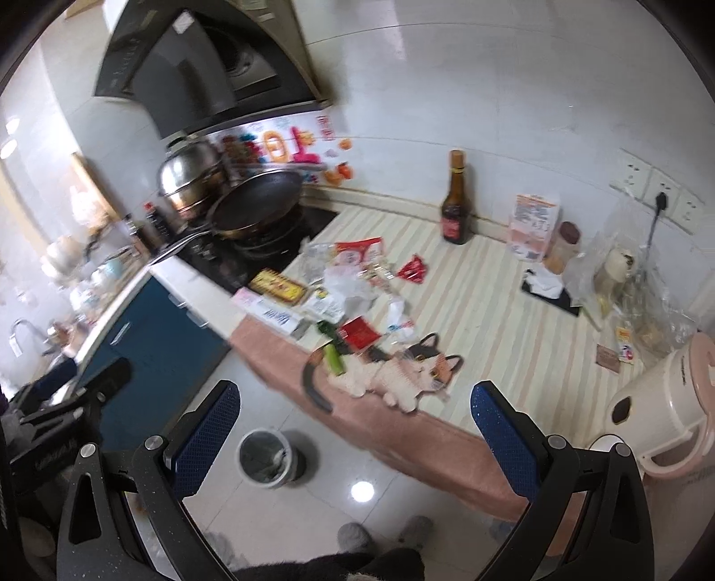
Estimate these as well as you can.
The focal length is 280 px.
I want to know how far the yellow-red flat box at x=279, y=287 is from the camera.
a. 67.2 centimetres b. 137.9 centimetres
a
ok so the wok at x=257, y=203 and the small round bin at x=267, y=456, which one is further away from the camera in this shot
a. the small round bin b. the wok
a
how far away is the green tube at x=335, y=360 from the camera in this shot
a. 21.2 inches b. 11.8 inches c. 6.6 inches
a
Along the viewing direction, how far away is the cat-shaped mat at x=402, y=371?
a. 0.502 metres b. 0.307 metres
a
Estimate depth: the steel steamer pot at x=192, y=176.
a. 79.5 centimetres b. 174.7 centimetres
a
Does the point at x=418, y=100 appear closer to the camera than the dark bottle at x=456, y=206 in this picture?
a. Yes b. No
a
